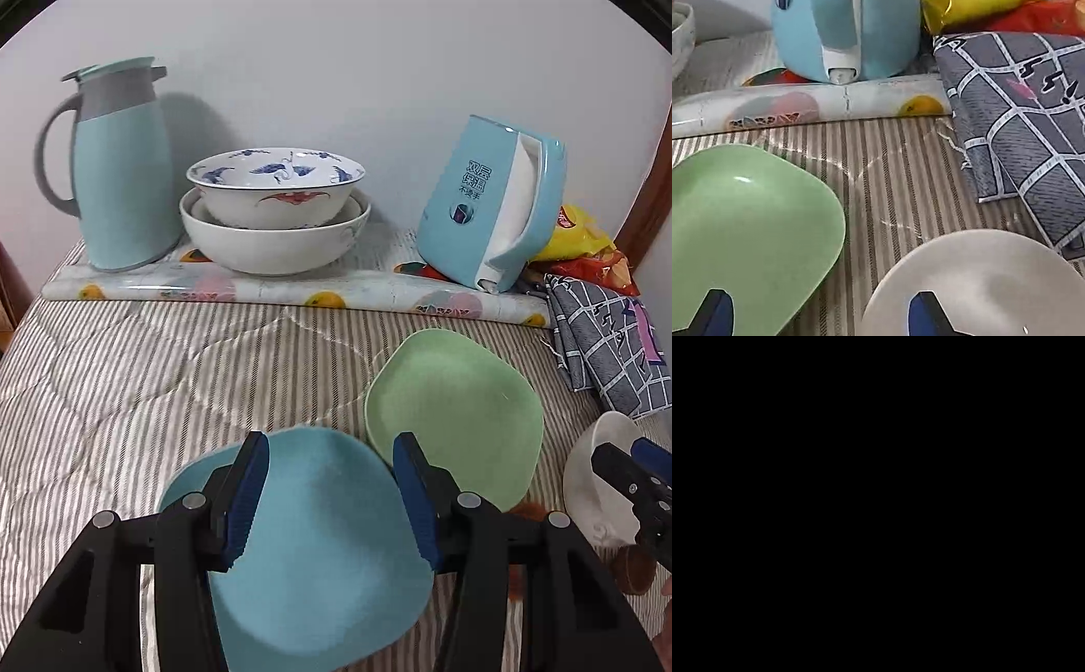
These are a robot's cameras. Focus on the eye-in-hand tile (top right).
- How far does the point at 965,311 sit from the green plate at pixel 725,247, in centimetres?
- 16.0 cm
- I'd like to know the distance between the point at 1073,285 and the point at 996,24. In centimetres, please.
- 28.1 cm
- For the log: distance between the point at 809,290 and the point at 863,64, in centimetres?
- 20.2 cm
